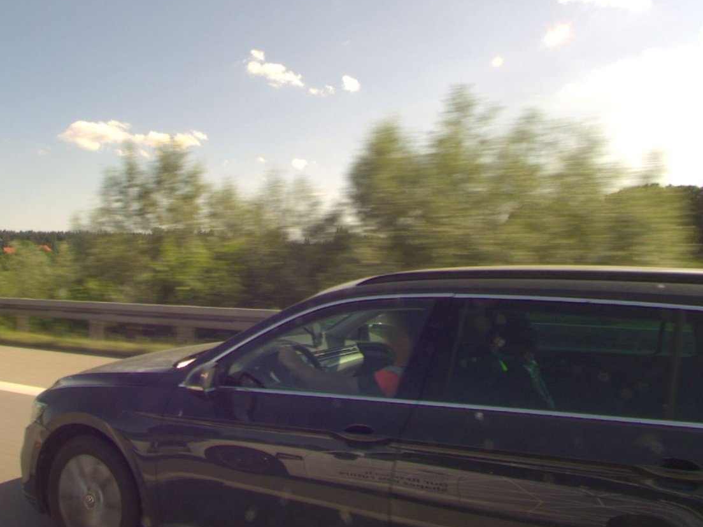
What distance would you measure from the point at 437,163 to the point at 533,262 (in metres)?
2.80

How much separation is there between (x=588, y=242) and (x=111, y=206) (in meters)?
12.5

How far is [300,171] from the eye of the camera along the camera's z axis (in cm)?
1610

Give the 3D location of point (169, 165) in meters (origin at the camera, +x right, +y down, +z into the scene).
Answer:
(-5.15, -2.68, 17.10)

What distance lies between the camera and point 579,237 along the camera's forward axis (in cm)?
1404

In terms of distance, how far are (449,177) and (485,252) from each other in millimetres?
2556

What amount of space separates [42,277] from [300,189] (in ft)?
35.1

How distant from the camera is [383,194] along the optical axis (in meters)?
12.6

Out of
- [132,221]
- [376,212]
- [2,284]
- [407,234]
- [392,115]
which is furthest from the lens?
[2,284]

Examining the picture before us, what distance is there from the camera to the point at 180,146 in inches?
671

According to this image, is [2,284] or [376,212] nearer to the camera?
[376,212]

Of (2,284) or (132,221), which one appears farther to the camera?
(2,284)

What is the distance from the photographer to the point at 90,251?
16979 mm

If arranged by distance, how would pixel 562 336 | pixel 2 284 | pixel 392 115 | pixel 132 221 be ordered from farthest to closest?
pixel 2 284, pixel 132 221, pixel 392 115, pixel 562 336

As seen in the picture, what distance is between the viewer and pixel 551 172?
12.3 m

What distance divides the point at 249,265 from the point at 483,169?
218 inches

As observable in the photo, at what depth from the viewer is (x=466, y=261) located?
39.6 feet

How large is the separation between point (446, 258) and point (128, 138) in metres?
9.81

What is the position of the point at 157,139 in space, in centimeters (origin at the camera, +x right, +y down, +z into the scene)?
(-535, -330, 1664)

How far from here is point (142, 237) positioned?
62.7 ft

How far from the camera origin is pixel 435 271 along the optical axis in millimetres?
11494

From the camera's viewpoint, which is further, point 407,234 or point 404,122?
point 404,122

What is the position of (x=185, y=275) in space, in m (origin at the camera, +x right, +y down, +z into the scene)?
(-3.43, 0.24, 12.63)
